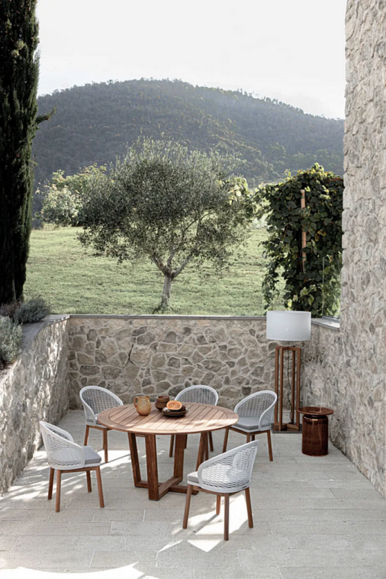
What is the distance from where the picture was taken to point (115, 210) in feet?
31.2

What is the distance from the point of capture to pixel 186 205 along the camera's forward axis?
9.32 meters

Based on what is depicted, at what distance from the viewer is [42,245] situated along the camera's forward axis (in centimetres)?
1305

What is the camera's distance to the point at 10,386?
15.3 feet

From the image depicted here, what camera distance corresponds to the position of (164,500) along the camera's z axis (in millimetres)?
4355

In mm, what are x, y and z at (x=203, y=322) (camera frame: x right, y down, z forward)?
(144, 450, 7172)

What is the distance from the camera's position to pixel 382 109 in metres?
4.54

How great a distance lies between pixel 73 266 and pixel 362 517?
388 inches

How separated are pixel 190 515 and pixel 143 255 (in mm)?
6073

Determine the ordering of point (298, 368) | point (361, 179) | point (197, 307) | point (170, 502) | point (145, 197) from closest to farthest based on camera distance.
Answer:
1. point (170, 502)
2. point (361, 179)
3. point (298, 368)
4. point (145, 197)
5. point (197, 307)

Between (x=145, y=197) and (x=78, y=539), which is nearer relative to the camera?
(x=78, y=539)

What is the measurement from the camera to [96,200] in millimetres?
9703

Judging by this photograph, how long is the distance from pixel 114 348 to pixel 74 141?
8122mm

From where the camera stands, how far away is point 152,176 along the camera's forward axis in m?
9.47

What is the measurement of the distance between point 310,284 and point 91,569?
4938 millimetres

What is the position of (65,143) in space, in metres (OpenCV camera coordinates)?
(-3.27, -3.73, 13.53)

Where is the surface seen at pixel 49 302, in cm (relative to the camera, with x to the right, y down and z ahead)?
(-315, 29, 1161)

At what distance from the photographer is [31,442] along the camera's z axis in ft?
17.6

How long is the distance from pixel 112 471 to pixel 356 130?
4.09 meters

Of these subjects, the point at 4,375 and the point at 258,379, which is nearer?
the point at 4,375

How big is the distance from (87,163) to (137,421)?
379 inches

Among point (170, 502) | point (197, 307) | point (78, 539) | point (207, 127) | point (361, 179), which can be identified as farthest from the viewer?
point (207, 127)

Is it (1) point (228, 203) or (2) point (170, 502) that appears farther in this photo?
(1) point (228, 203)
